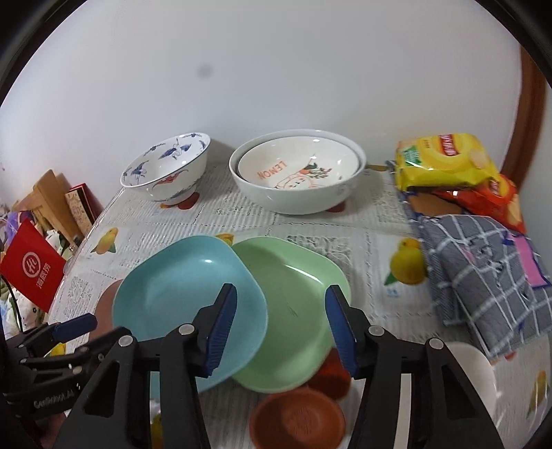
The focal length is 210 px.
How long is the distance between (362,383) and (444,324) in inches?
4.07

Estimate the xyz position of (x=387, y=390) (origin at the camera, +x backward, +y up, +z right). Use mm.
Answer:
(-44, -46, 32)

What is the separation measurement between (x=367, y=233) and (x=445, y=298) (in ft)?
0.43

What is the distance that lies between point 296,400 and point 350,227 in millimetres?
212

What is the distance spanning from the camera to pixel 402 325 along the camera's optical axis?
0.18m

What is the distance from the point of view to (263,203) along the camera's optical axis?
266 millimetres

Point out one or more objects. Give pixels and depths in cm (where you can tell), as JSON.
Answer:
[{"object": "blue plate", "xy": [179, 294], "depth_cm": 19.0}, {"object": "checked cloth", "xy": [483, 269]}, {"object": "red bag", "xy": [33, 266]}, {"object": "white bowl", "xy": [476, 373]}, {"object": "green plate", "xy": [297, 294], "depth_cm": 21.8}]

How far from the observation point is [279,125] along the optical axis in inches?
14.25

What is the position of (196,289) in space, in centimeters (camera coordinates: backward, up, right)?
(-19.0, -5.2, -8.1)

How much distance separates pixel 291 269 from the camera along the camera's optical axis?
0.780 feet

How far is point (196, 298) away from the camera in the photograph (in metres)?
0.18

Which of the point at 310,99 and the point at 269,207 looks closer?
the point at 269,207

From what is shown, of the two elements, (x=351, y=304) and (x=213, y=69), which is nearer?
(x=351, y=304)

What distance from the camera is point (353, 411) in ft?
0.43

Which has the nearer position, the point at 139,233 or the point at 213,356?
the point at 213,356

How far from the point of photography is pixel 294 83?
0.30m

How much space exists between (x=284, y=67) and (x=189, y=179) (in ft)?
0.82

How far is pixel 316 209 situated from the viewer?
0.26 metres
